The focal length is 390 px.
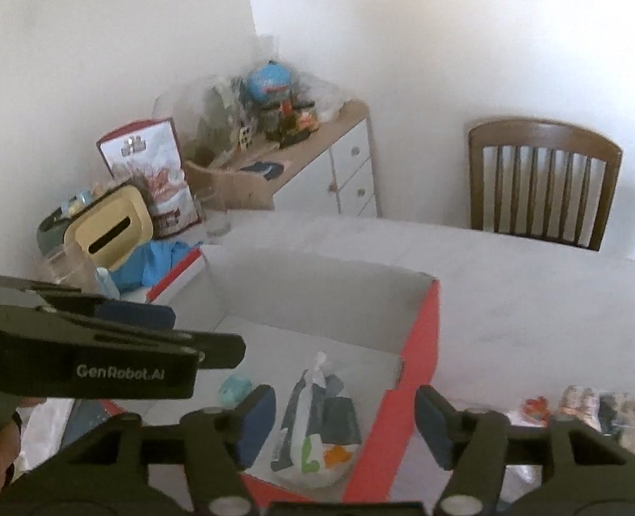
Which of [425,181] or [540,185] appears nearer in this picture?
[540,185]

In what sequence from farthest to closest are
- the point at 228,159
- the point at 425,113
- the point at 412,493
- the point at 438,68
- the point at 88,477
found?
the point at 425,113 → the point at 438,68 → the point at 228,159 → the point at 412,493 → the point at 88,477

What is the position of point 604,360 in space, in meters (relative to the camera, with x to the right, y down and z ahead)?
(0.304, 0.102, 0.325)

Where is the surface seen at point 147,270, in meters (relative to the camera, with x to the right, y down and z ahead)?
(-0.272, 0.014, 0.586)

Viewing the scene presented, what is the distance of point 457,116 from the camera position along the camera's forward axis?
1070 millimetres

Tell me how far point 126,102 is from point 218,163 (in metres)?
0.276

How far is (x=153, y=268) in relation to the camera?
58.6 cm

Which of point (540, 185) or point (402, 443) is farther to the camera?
point (540, 185)

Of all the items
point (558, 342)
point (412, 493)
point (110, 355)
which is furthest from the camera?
point (558, 342)

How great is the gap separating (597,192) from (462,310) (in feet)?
2.716

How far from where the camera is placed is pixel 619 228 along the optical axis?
990mm

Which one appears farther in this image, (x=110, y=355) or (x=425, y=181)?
(x=425, y=181)

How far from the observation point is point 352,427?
0.911ft

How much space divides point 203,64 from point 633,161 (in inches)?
50.26

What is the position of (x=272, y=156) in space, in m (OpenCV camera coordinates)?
(-0.109, -0.244, 0.921)

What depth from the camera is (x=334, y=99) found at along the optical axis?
1121mm

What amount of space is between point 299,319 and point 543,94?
97.1 centimetres

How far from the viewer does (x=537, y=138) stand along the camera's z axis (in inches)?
36.22

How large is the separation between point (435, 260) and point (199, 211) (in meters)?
0.403

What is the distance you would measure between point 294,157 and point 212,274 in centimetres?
51.1

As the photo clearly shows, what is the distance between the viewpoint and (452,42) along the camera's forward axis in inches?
37.40

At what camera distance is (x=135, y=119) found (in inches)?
32.29

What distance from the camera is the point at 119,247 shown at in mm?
631
